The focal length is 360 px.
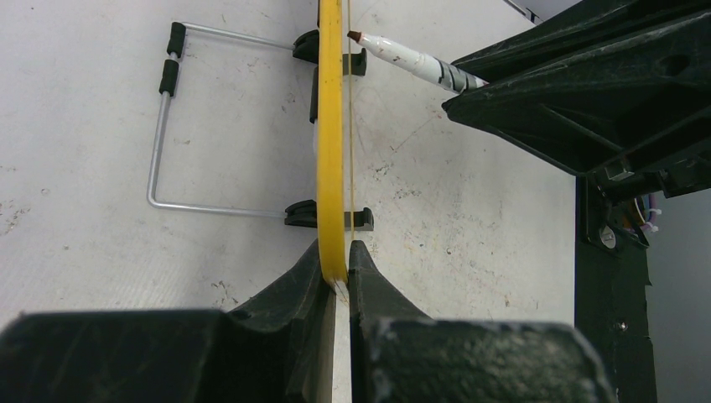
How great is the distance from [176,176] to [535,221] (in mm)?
369

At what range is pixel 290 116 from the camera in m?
0.32

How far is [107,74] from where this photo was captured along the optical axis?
26.2 cm

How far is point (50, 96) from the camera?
243mm

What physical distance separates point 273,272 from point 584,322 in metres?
0.35

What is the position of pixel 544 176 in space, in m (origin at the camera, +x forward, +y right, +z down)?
(0.440, 0.233, -0.036)

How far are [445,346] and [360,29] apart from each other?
400 millimetres

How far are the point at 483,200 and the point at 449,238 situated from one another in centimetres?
6.7

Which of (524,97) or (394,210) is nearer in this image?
(524,97)

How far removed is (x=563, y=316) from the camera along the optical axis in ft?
1.27

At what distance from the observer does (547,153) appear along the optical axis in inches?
6.93

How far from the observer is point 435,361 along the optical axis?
0.105 feet

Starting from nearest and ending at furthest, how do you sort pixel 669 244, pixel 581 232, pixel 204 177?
pixel 204 177 < pixel 581 232 < pixel 669 244

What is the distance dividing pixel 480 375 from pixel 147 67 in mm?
320

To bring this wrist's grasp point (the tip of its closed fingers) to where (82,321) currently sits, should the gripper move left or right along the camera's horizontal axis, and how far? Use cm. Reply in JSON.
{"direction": "left", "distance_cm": 2.1}

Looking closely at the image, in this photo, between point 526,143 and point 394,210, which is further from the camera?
point 394,210

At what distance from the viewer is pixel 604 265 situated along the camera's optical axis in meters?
0.44

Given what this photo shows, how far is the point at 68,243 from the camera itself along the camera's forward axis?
0.737 ft

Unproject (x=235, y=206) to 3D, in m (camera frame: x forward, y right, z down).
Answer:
(0.274, -0.090, 0.001)

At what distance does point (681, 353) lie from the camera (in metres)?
0.45

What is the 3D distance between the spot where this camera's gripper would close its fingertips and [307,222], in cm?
13.8

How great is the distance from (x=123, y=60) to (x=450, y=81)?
248 millimetres

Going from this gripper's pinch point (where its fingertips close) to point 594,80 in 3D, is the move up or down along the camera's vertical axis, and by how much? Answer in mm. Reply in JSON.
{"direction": "up", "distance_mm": 65}

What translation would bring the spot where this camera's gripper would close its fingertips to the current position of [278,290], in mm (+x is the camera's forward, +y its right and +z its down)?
(-57, -14, 5)

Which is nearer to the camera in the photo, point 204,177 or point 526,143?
point 526,143

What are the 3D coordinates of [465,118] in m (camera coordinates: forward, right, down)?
(0.166, 0.051, -0.040)

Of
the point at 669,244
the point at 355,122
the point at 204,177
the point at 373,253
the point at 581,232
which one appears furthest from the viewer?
the point at 669,244
